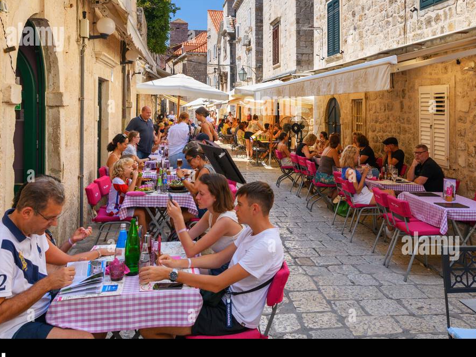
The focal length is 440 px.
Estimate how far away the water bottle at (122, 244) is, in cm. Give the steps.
Opposite edges: (123, 223), (119, 258)
Physical size ≈ 26.2 cm
Size in the image = √((123 - 119)² + (258 - 223)²) = 35 px
Distance from the camera = focal length × physical size / size in the image = 440 × 26.2 / 35 = 329.4 cm
